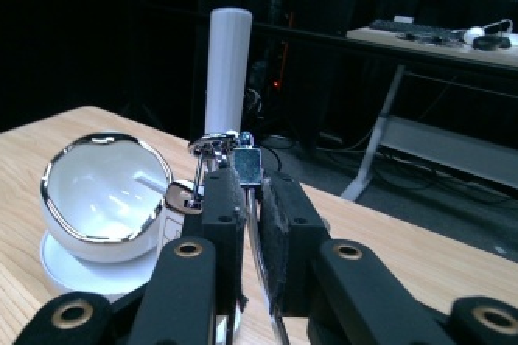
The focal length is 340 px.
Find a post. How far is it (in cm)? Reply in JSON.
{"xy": [226, 70], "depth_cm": 17.7}
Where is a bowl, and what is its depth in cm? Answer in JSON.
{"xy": [105, 193], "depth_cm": 38.5}
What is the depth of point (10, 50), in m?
1.098
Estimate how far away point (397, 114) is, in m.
1.623
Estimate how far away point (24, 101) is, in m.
1.193
